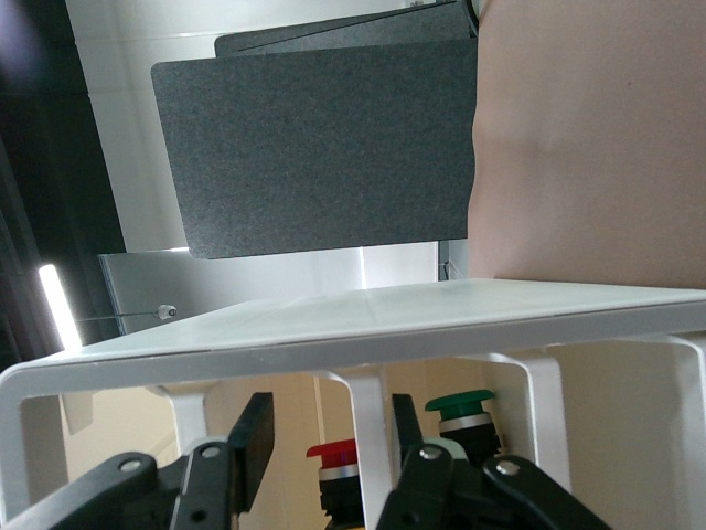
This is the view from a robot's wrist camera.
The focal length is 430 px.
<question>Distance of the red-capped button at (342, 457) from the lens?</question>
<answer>It's roughly 21.5 centimetres from the lens.</answer>
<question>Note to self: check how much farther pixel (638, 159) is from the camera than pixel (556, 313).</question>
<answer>Looks like 8.5 centimetres.</answer>
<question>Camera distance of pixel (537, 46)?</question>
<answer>It's 34.2 centimetres away.</answer>
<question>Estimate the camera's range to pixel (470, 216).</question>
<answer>Roughly 57.3 centimetres from the viewpoint.</answer>
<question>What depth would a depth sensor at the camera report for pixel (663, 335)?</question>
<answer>Looks like 15.3 centimetres.</answer>
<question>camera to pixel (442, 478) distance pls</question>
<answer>Roughly 10.4 centimetres.</answer>
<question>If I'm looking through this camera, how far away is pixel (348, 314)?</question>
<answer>Looks like 21.9 centimetres.</answer>
